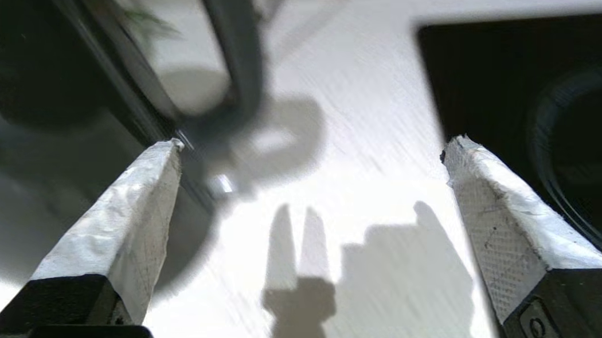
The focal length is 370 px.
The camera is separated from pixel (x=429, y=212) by 293 mm.
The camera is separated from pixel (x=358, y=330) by 251 mm.
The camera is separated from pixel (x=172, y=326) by 250 mm.
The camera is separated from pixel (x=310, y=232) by 286 mm.
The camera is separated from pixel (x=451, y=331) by 246 mm.
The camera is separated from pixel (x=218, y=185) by 310 mm.
